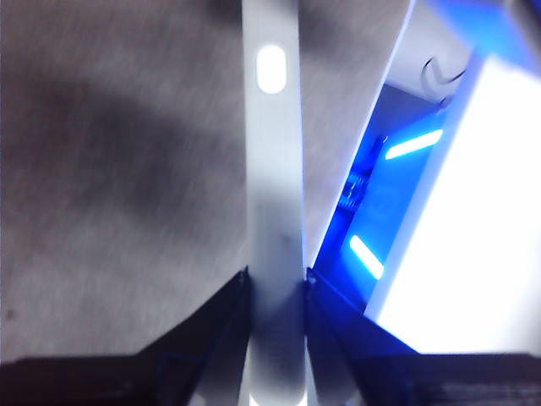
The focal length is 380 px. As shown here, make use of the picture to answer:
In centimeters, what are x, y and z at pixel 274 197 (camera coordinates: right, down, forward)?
(-0.1, -0.2, 11.3)

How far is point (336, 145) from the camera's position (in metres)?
0.23

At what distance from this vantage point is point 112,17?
210 millimetres

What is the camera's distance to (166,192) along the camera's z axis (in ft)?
0.72

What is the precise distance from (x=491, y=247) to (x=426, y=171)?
6.1 centimetres

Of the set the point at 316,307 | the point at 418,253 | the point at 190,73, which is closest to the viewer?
the point at 316,307

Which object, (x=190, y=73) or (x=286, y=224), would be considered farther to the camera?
(x=190, y=73)

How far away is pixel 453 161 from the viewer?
0.23 metres

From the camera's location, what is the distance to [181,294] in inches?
8.89

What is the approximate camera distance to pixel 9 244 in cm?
21.6

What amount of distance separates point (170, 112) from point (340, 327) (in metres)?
0.17

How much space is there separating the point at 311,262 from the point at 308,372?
10.9cm

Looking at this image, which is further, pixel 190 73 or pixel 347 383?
pixel 190 73

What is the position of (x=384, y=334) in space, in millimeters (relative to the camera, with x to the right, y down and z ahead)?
(24, 29, 87)

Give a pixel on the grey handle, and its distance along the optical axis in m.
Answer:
[272,212], 0.113 m

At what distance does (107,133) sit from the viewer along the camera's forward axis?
0.704 ft

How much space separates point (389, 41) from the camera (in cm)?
22.1

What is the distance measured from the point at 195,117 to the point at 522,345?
0.821 ft
